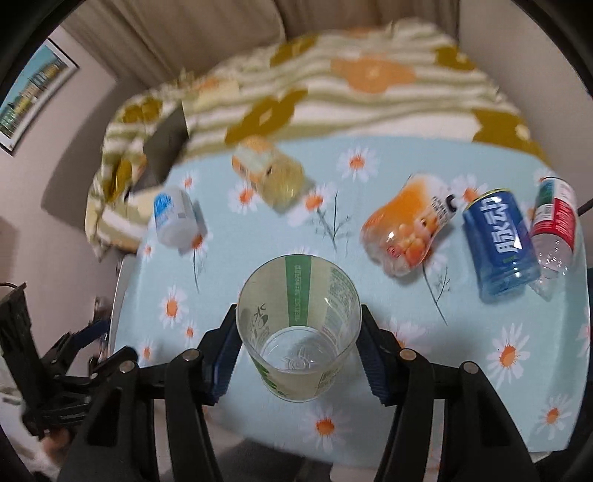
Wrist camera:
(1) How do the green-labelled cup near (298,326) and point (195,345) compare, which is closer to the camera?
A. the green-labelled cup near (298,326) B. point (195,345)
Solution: A
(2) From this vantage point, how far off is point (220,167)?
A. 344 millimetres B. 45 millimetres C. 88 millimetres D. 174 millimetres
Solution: A
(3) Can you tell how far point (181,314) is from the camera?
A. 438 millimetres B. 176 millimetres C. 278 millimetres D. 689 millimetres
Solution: C
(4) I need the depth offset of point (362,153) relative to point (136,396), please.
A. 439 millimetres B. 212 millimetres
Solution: B
